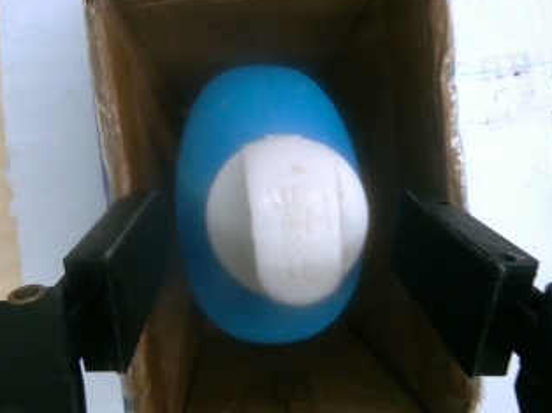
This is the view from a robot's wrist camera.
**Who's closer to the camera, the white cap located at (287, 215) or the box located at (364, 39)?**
the white cap

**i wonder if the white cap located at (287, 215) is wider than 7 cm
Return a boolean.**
false

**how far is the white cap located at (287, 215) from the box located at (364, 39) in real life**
about 11.4 cm

